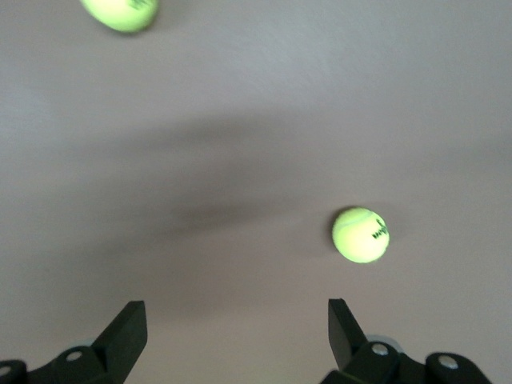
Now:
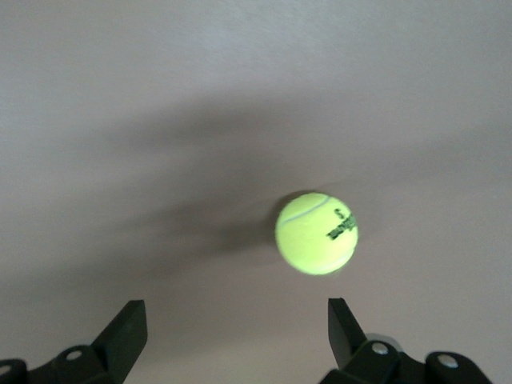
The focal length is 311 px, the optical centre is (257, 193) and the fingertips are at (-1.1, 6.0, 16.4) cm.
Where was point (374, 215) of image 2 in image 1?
[402, 219]
